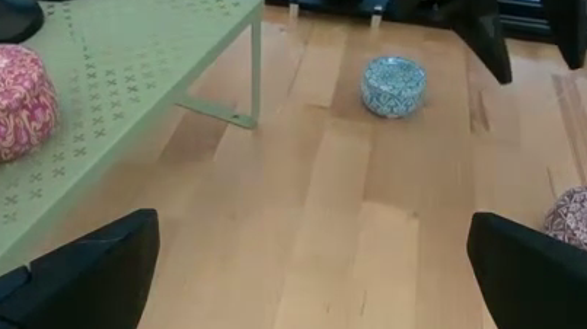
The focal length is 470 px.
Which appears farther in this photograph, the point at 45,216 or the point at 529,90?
the point at 529,90

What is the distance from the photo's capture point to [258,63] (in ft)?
1.373

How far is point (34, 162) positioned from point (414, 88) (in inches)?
13.64

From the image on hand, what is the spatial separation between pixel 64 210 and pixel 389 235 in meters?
0.251

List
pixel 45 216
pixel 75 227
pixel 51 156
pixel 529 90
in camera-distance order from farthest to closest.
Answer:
pixel 529 90 → pixel 75 227 → pixel 51 156 → pixel 45 216

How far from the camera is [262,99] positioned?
0.496 metres

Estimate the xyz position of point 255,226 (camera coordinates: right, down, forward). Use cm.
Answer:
(-3.2, 5.0, 38.8)

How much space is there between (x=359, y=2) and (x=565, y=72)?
0.844ft

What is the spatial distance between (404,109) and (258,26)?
173 mm

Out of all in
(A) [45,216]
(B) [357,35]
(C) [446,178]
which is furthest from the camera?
(B) [357,35]

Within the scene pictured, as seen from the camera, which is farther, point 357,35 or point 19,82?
point 357,35

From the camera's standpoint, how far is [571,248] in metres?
0.088

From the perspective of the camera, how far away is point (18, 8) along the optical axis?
318 mm

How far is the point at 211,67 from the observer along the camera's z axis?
1.740ft

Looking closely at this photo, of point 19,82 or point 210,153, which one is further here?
point 210,153

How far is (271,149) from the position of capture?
448 mm

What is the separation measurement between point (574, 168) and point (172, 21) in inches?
15.17

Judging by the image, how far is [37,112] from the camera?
0.753ft

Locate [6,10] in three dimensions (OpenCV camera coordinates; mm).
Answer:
(-200, -107, 311)

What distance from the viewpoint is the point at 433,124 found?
1.589 ft

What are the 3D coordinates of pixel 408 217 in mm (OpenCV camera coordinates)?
(96, 44, 403)

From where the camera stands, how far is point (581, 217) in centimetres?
36.1

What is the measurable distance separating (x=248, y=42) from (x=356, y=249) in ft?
1.005
